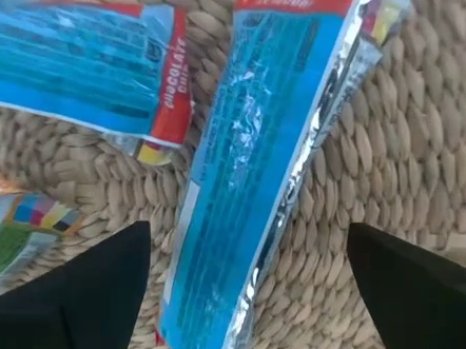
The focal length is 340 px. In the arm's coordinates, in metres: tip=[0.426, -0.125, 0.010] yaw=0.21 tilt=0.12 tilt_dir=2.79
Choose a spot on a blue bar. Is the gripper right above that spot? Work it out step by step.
Blue bar: pixel (261, 180)
Where the gripper would land: (249, 245)
Offset right in the image ≈ 0.002 m
Offset up in the image ≈ 0.027 m
Image right, in the arm's axes = (cos(yaw), sin(yaw)) = (cos(0.21), sin(0.21)) = (0.978, 0.208)
Image up, in the arm's axes = (-sin(yaw), cos(yaw)) = (-0.208, 0.978)
Move = offset right × image right + offset up × image up = 0.002 × (0.978, 0.208) + 0.027 × (-0.208, 0.978) = (-0.004, 0.027) m
New position = tip + move = (0.426, -0.125) + (-0.004, 0.027) = (0.422, -0.098) m
Distance to move = √((-0.004)² + 0.027²) = 0.027 m
Lined up (within 0.02 m)? 0.027 ≥ 0.02, so no
